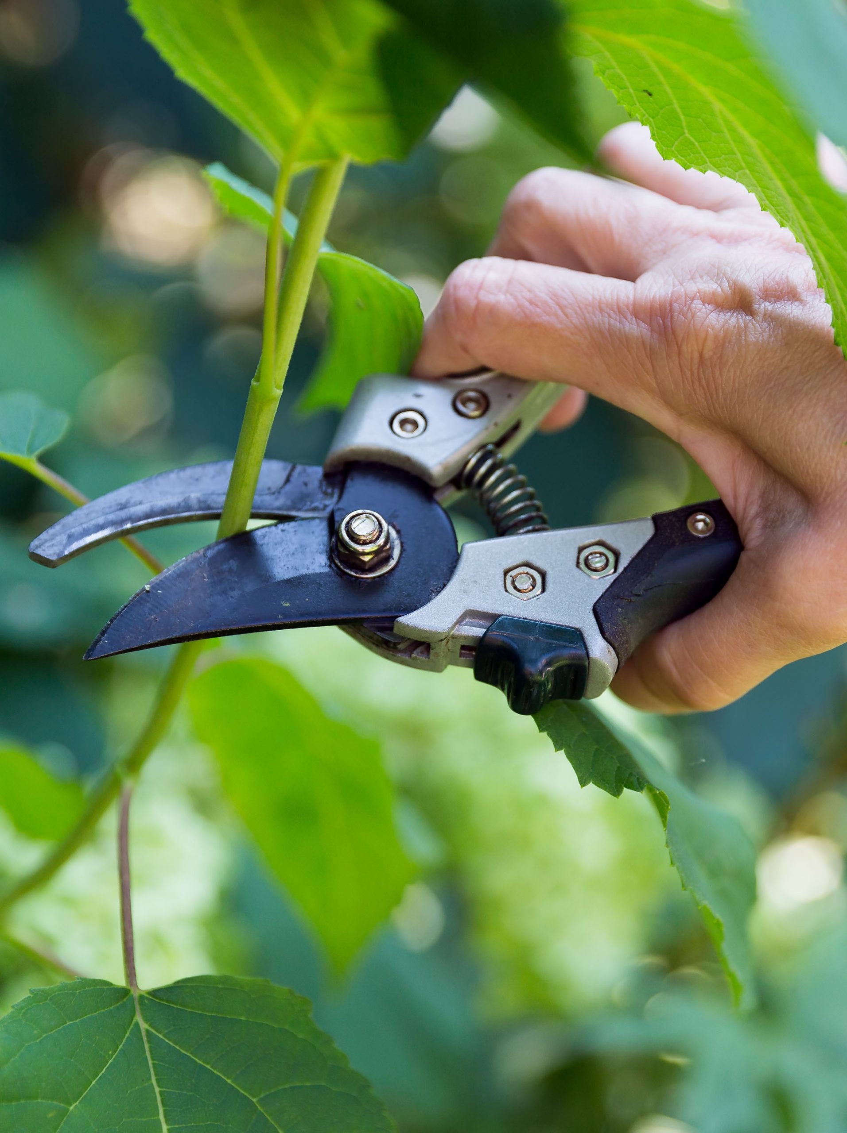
**Question:** open gripper how much for the black rubber grip at (669, 575)? (in inches)
**Answer:** ~0.8 inches.

**Question:** Does the pruning shears at (409, 549) measure less than 5.8 inches from side to side? Answer yes or no.
**Answer:** Yes.

**Question:** I'd like the real length of the curved cutting blade at (293, 575), please. (in inches)
**Answer:** ~3.3 inches.

**Question:** Planning a pinch grasp: is the black locking latch at (532, 662) narrower than the 1.4 inches finger gap? Answer yes or no.
**Answer:** Yes.

